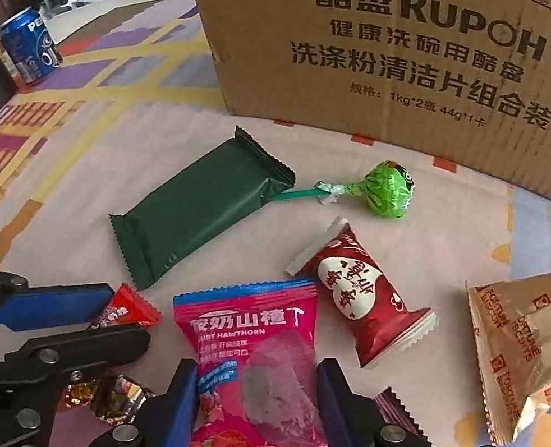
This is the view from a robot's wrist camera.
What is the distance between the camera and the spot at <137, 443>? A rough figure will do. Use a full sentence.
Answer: Along the camera's viewing axis, the spot at <137, 443> is 6 cm out.
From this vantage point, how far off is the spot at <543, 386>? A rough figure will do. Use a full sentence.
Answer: Seen from the camera, the spot at <543, 386> lies at a depth of 8 cm.
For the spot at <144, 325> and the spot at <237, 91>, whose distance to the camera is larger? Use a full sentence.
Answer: Between the spot at <144, 325> and the spot at <237, 91>, the more distant from the lens is the spot at <237, 91>.
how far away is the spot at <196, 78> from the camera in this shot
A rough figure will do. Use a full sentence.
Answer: The range from the camera to the spot at <196, 78> is 27 cm.
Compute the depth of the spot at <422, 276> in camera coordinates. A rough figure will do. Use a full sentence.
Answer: The range from the camera to the spot at <422, 276> is 14 cm.
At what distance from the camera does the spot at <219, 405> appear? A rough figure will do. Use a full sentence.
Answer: Along the camera's viewing axis, the spot at <219, 405> is 10 cm out.
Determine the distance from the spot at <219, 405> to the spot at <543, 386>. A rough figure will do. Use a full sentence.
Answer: The distance from the spot at <219, 405> to the spot at <543, 386> is 11 cm.
